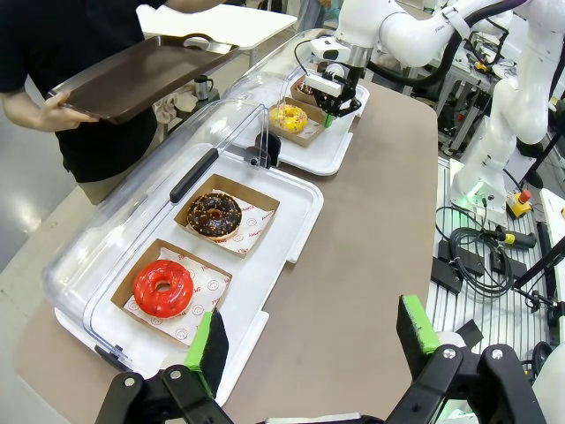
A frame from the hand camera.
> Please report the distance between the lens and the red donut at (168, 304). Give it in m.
In this image, the depth of the red donut at (168, 304) is roughly 0.421 m.
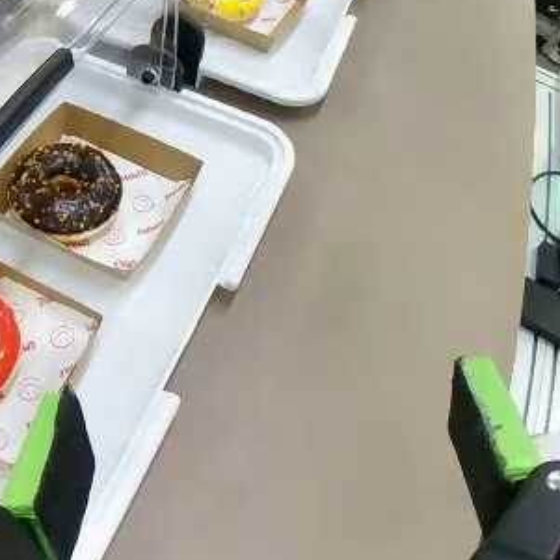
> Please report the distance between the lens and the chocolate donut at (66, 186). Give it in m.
In this image, the depth of the chocolate donut at (66, 186) is roughly 0.536 m.
